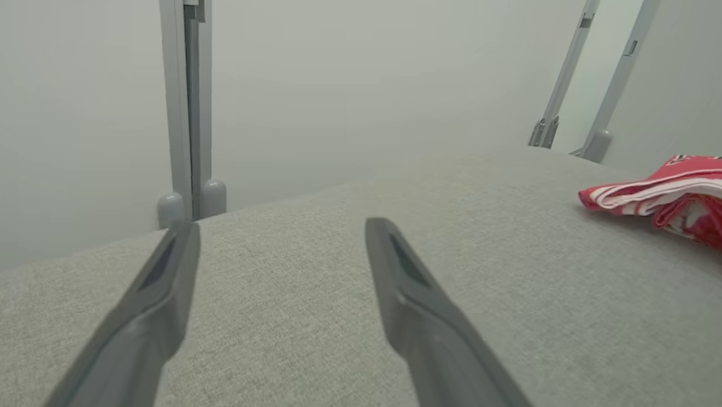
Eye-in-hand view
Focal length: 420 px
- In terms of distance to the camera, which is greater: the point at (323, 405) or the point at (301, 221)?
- the point at (301, 221)
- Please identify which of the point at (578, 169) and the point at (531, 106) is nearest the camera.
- the point at (578, 169)
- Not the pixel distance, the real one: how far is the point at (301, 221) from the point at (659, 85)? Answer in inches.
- 39.1 in
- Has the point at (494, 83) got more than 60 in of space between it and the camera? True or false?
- false
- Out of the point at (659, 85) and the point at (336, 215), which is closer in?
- the point at (336, 215)
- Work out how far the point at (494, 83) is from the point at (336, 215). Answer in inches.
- 30.8 in
